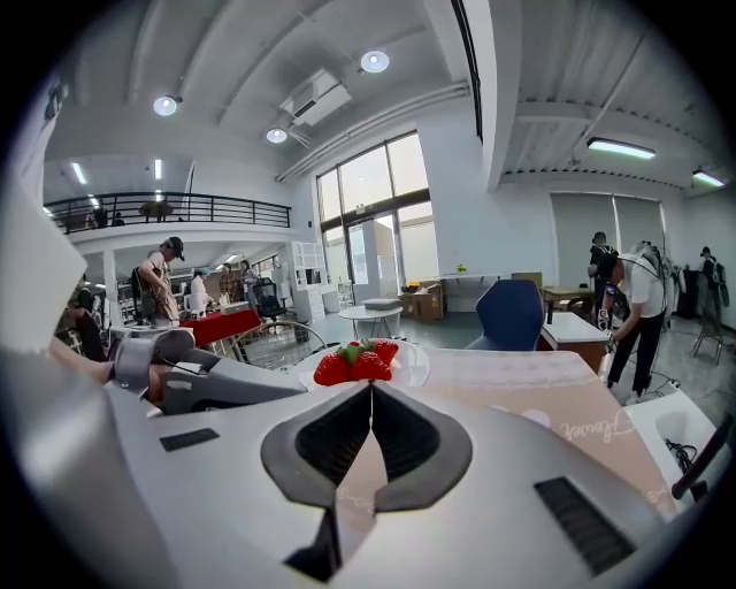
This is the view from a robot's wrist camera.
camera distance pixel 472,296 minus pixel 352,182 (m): -1.39
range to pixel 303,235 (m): 5.12
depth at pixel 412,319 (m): 3.26
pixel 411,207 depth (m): 3.84
